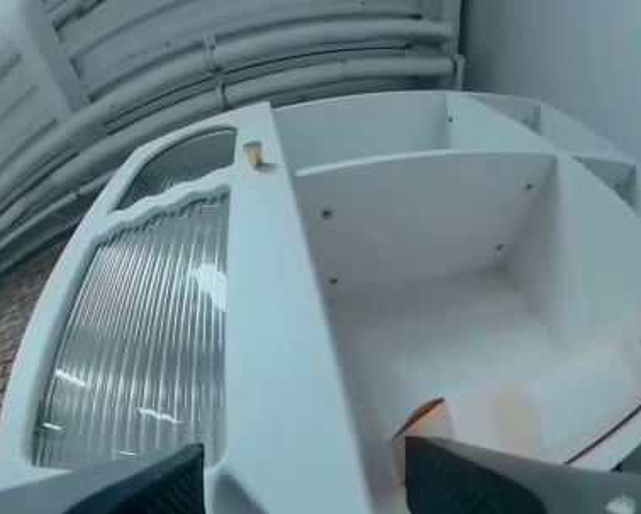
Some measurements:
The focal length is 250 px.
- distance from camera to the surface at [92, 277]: 22.2cm
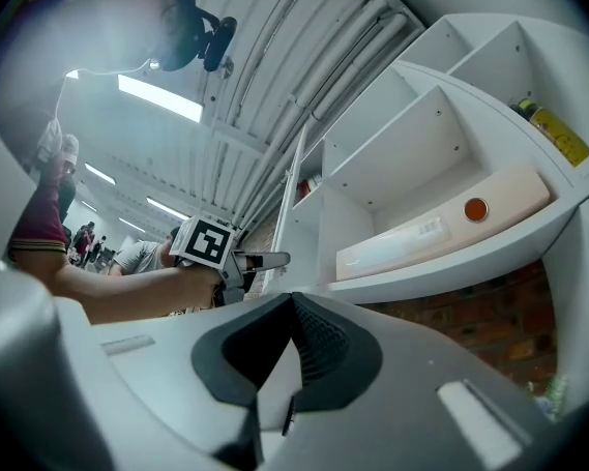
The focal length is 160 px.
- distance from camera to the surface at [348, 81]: 75.5cm
